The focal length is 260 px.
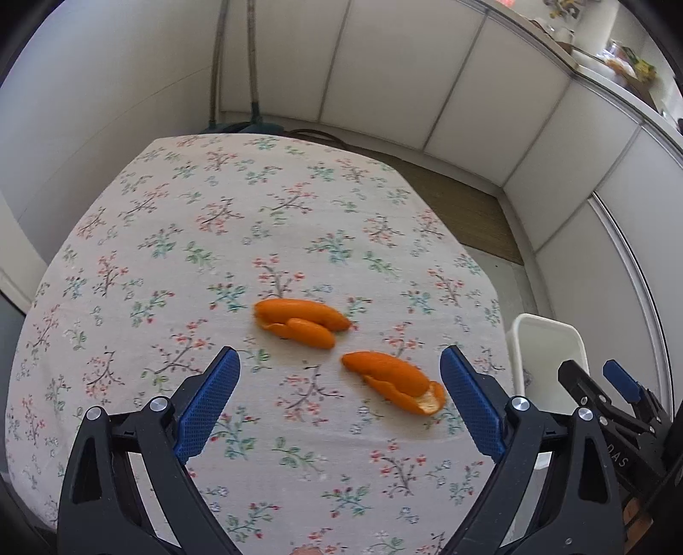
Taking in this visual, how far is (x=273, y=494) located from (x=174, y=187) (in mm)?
363

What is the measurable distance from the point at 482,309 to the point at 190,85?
901 mm

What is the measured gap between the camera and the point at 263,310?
217 mm

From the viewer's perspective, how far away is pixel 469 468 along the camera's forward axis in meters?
0.19

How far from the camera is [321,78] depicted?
684mm

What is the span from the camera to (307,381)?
21.2 cm

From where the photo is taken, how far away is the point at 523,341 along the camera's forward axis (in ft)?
1.16

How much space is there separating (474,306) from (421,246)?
0.10m

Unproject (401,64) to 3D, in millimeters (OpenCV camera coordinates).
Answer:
(190, -680, 614)

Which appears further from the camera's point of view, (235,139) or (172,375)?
(235,139)

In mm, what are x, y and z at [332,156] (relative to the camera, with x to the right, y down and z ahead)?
(-14, -190, 380)

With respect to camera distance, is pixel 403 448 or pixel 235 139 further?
pixel 235 139

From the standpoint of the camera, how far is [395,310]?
27.1 centimetres

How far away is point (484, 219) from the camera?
89.2 cm

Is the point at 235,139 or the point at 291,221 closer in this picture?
the point at 291,221

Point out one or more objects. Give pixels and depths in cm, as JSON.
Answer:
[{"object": "floral tablecloth", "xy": [205, 222], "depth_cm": 26.8}, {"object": "bin", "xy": [547, 329], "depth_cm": 32.8}]

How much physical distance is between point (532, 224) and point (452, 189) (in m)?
0.35

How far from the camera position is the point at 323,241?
294 mm
